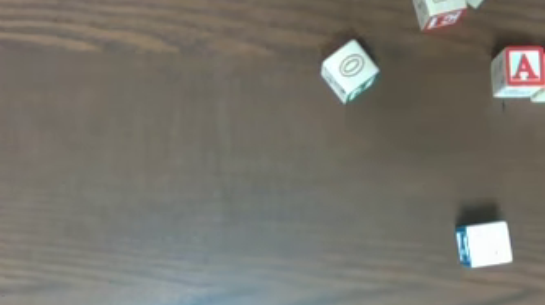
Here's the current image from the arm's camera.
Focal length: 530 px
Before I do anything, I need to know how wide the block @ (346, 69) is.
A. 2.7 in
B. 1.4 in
B
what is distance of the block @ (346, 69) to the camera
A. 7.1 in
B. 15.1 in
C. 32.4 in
B
